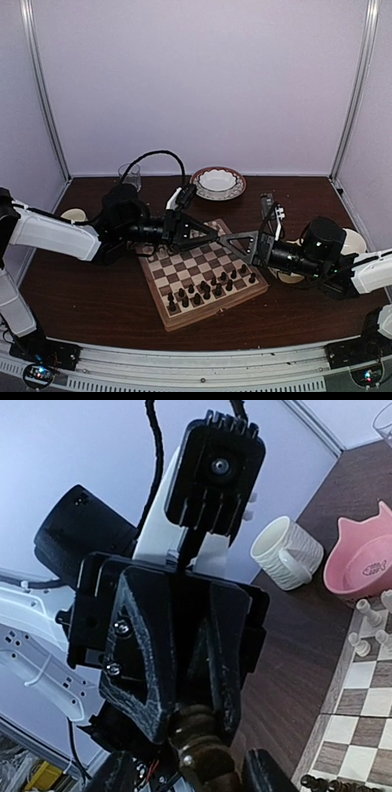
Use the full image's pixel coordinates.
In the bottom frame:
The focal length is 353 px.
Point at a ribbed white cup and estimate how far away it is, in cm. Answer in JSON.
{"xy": [286, 551], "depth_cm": 51.4}
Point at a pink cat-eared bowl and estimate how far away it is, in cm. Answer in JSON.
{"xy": [369, 562], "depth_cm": 42.3}
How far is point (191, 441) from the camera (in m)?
0.137
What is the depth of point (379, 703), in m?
0.265
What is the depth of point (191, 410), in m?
0.716
